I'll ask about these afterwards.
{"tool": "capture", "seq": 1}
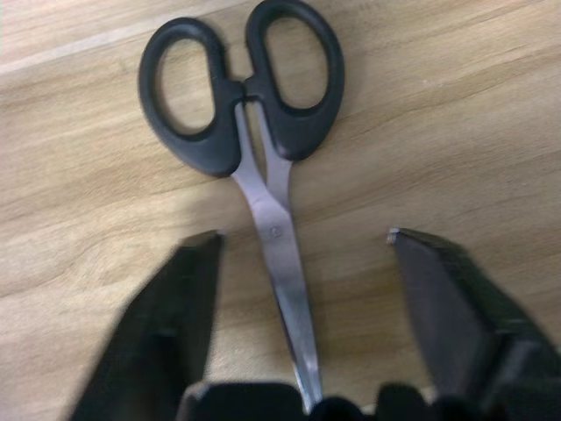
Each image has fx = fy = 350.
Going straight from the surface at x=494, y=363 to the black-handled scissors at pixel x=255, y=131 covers 9.1cm.
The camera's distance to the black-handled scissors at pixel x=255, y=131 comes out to 11.7cm.
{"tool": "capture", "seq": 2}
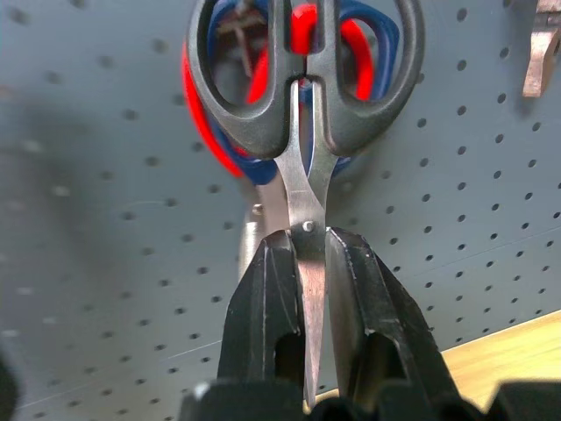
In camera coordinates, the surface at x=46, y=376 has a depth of 23.5cm.
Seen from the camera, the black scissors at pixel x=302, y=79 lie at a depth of 9.4cm.
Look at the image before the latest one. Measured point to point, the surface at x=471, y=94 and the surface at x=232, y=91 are 8.1cm apart.
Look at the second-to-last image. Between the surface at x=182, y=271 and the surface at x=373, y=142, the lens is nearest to the surface at x=182, y=271.
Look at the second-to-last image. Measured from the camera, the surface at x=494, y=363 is 6.8cm away.
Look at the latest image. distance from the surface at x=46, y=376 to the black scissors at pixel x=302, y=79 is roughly 26.4cm
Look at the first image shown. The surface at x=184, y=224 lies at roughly 11.7cm from the camera.
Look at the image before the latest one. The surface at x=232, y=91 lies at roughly 11.4cm from the camera.
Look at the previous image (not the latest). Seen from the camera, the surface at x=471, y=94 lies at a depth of 11.5cm.
